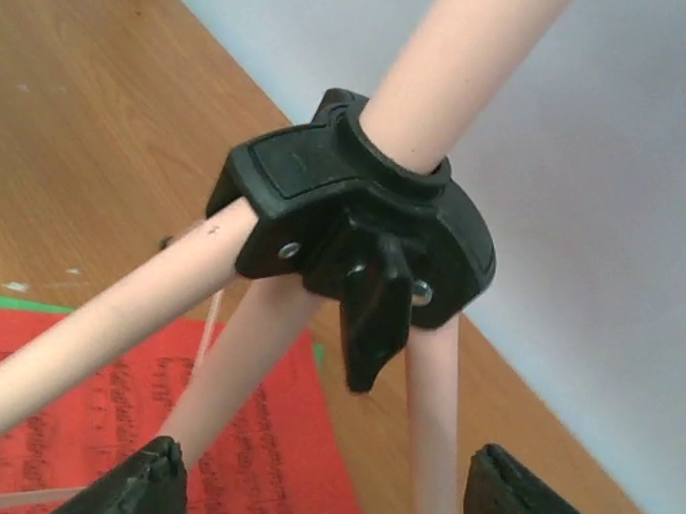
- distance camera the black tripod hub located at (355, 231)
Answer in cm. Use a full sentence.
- The range from the camera to the black tripod hub located at (355, 231) is 9.5 cm.
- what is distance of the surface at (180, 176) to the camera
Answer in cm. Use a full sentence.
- From where the picture was taken, the surface at (180, 176) is about 48.4 cm away.
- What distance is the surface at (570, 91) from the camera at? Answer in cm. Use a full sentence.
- The range from the camera to the surface at (570, 91) is 46.8 cm.
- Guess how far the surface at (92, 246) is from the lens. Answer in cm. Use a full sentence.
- The distance between the lens and the surface at (92, 246) is 38.3 cm.
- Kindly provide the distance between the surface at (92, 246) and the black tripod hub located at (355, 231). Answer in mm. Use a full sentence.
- From the surface at (92, 246) to the black tripod hub located at (355, 231) it is 344 mm.
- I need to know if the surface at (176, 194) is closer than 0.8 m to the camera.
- yep
